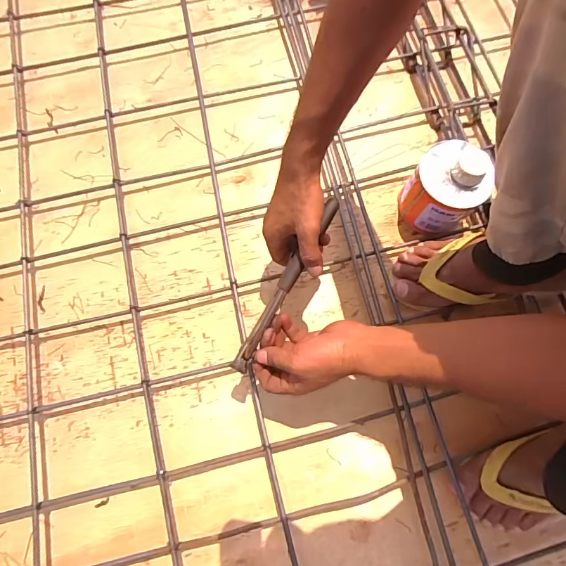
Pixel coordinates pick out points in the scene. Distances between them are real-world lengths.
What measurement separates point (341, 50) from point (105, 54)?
20.62 inches

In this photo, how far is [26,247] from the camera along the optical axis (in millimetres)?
593

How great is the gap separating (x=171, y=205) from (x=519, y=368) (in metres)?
0.506

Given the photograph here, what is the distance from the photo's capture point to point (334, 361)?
391mm

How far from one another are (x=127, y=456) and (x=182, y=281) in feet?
0.795

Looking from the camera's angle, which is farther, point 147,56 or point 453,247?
point 147,56

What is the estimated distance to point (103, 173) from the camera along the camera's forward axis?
0.630 meters

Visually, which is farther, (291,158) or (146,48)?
(146,48)

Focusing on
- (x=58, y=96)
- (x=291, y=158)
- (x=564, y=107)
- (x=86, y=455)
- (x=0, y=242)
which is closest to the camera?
(x=564, y=107)

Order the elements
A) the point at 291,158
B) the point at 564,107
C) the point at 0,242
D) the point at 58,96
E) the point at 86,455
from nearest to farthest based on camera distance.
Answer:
the point at 564,107 < the point at 291,158 < the point at 86,455 < the point at 0,242 < the point at 58,96

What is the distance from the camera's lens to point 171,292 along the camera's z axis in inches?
22.56

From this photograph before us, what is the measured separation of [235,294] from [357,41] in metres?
0.327

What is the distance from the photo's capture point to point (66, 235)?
1.984 ft

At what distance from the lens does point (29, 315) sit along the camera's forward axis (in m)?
0.563

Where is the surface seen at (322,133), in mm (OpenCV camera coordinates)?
(39, -148, 395)

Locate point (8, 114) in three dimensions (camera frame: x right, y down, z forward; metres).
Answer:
(-0.462, -0.283, 0.674)

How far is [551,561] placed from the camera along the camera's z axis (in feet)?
1.568

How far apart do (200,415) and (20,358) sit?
265 millimetres

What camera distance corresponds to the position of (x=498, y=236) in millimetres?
377

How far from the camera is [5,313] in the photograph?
56.2cm

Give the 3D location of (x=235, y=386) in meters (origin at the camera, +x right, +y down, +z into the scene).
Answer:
(-0.065, 0.141, 0.535)

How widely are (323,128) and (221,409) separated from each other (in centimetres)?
36.8

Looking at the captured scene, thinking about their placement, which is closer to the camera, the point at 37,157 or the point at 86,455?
the point at 86,455
